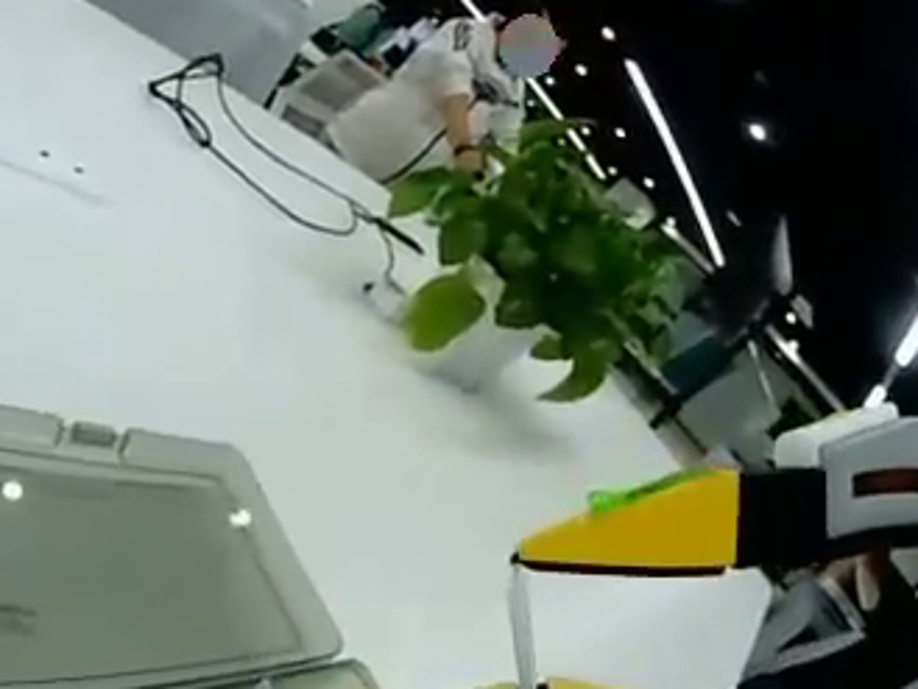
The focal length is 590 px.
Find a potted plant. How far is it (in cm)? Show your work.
Position in the image: (542, 258)
Edges: (402, 325), (634, 229)
Size in pixels = sqrt((634 - 402)**2 + (325 - 229)**2) = 251 px
True size ~ 27.0 cm
Distance from the camera = focal length * true size / size in pixels = 590 * 27.0 / 251 = 63.5 cm
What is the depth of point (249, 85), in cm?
87.6
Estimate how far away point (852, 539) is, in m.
0.121
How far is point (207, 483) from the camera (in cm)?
24.2
